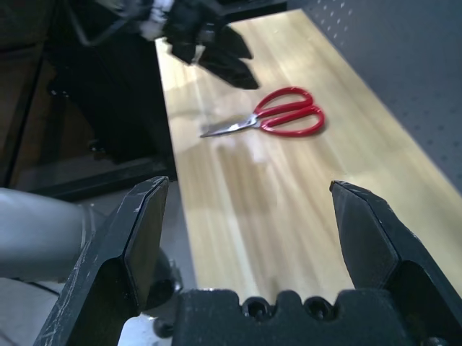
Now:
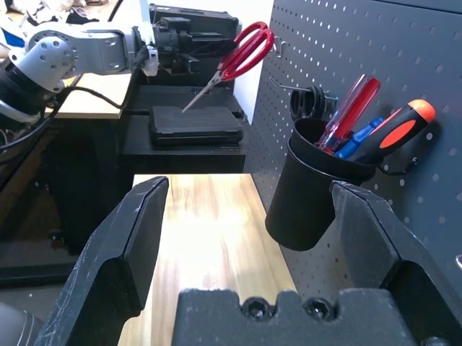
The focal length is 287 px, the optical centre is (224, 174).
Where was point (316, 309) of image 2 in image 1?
on the gripper
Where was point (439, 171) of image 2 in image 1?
out of view
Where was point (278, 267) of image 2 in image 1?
[368, 105]
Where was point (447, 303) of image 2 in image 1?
on the gripper
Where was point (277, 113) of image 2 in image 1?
out of view
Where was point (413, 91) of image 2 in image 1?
out of view
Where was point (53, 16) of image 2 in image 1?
out of view
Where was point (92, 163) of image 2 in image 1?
[103, 50]
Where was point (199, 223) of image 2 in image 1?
hidden
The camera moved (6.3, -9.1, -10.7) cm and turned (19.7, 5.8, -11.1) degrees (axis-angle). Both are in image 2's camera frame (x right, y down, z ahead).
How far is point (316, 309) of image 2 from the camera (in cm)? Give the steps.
Same point in image 1: it moves with the camera, so can't triangulate
Depth by eye ~ 6.0 cm
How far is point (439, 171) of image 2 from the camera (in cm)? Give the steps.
Same point in image 1: out of view, so can't triangulate
Depth by eye ~ 22.9 cm
